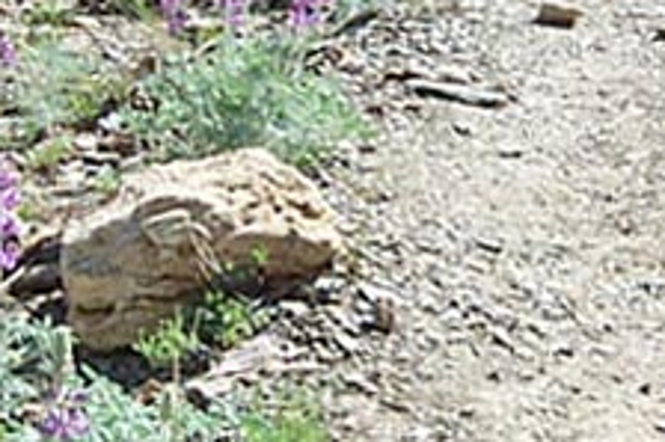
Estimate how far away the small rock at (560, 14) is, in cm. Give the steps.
Edges: (536, 12), (580, 19)
Real span: about 13.2 cm
Span in the image = sqrt((580 - 536)^2 + (19 - 12)^2) = 45 px
Focal length: about 2290 px
Depth = focal length * real span / span in the image = 2290 * 13.2 / 45 = 671.7 cm
